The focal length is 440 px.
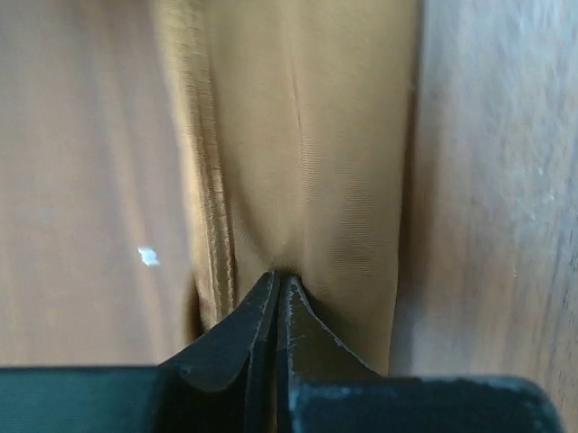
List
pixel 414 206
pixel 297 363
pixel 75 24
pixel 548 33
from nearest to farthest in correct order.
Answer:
pixel 297 363, pixel 548 33, pixel 414 206, pixel 75 24

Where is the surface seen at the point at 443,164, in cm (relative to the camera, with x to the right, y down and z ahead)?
(4.6, -1.5, 12.8)

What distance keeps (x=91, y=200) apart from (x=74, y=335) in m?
0.07

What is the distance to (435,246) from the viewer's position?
0.449ft

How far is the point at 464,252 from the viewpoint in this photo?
0.441 ft

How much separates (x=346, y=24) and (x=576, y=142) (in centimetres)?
7.0

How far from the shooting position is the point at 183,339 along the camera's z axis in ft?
0.61

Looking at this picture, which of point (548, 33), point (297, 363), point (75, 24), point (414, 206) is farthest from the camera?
point (75, 24)

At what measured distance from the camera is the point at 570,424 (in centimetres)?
14.0

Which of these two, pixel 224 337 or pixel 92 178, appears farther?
pixel 92 178

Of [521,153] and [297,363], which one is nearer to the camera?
[297,363]

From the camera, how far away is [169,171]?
163 mm

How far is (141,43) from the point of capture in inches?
5.92

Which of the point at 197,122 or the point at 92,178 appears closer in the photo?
the point at 197,122

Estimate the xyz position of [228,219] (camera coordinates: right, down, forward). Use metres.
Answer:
(-0.021, 0.001, 0.154)

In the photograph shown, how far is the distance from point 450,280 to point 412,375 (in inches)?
1.57

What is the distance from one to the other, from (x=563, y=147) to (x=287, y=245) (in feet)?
0.28

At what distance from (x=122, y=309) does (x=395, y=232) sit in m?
0.13

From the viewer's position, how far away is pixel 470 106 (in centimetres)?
12.1

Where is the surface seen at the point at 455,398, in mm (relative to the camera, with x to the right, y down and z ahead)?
(12, 14, 32)

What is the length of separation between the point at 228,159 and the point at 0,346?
0.18 meters

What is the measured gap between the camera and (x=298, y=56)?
0.413ft

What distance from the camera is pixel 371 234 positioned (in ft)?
0.43
